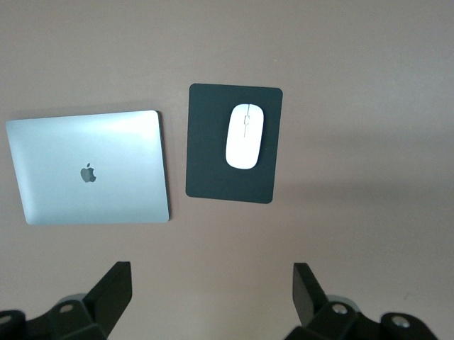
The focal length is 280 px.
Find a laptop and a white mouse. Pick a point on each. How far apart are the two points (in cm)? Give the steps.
Laptop: pixel (90, 169), depth ≈ 52.4 cm
White mouse: pixel (246, 118), depth ≈ 46.9 cm
Offset in the image plane ≈ 30.8 cm
Depth offset = 52.4 - 46.9 = 5.5 cm
Straight-line distance = √(offset in the image plane² + depth offset²) = √(30.8² + 5.5²) = 31.3 cm
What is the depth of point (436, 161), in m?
0.475
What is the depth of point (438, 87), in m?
0.453
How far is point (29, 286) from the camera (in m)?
0.598
